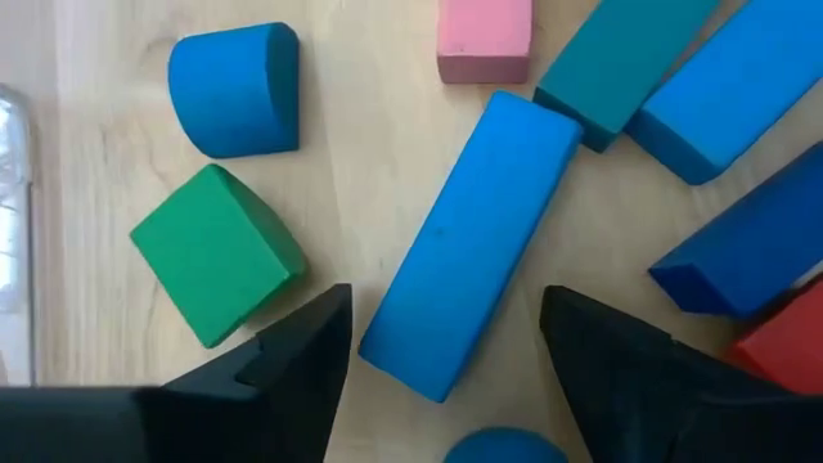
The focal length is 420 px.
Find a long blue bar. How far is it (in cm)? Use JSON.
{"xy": [470, 238], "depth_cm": 9.8}
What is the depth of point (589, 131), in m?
0.10
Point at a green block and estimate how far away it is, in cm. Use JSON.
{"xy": [216, 251], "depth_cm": 10.1}
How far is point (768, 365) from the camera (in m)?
0.08
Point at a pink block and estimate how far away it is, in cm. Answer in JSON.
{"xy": [485, 36], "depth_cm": 10.5}
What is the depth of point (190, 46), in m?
0.11
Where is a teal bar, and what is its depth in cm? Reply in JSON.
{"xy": [617, 58], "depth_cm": 10.0}
